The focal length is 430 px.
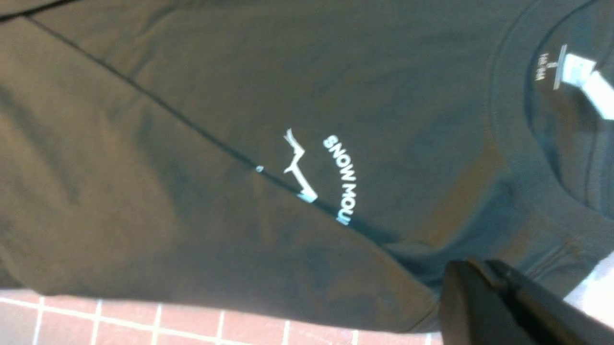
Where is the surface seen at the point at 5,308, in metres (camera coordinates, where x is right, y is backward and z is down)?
(-0.246, -0.345, 0.102)

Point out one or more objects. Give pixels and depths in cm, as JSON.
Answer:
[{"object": "shirt", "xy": [192, 120], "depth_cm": 33.1}]

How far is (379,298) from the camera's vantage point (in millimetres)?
294

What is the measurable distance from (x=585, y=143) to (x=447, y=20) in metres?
0.124

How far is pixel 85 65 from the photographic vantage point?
13.71 inches

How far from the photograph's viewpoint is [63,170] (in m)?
0.344

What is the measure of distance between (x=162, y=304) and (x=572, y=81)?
1.074 feet

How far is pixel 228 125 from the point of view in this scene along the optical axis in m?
0.327

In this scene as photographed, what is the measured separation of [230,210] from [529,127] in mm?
216

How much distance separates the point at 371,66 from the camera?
1.030 feet

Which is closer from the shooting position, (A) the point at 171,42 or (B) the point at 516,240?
(B) the point at 516,240

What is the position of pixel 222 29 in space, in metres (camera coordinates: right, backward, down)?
(-0.071, -0.333, -0.115)

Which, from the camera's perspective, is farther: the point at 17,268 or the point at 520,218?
the point at 17,268

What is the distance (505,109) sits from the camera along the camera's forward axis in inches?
11.70

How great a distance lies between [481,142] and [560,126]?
0.164ft

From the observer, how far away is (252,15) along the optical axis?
0.331m

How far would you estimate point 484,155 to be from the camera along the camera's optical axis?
0.974ft
